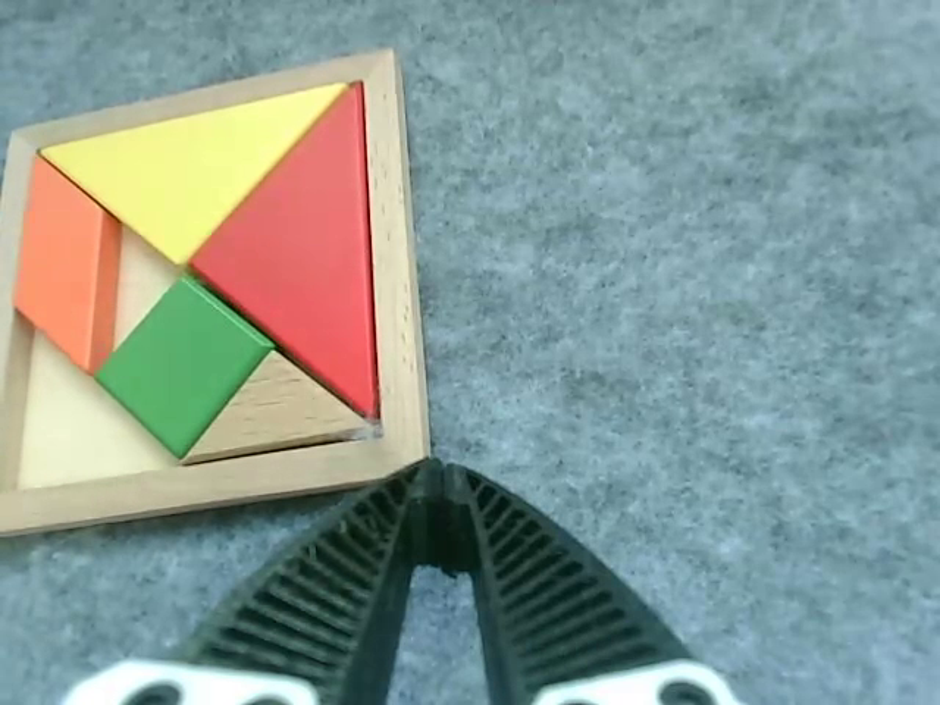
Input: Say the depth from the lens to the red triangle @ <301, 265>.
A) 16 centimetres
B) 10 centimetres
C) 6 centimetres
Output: A) 16 centimetres
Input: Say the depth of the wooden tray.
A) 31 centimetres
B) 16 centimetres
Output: B) 16 centimetres
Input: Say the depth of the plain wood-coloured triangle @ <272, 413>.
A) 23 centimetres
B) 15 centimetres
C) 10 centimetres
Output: B) 15 centimetres
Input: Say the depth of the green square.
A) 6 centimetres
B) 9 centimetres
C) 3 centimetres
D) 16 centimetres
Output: D) 16 centimetres
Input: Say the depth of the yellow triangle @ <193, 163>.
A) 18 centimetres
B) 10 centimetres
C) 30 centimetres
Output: A) 18 centimetres
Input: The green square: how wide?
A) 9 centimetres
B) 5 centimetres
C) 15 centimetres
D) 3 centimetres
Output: D) 3 centimetres
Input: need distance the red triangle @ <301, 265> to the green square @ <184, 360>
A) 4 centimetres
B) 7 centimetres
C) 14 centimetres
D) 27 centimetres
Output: A) 4 centimetres
